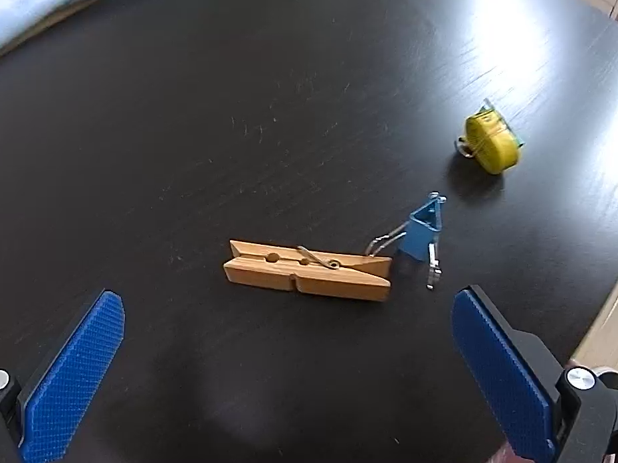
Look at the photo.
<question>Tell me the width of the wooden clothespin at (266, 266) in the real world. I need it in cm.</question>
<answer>1.5 cm</answer>
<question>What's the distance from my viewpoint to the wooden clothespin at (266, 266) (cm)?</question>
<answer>14.5 cm</answer>
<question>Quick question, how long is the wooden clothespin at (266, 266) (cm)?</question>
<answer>5.8 cm</answer>
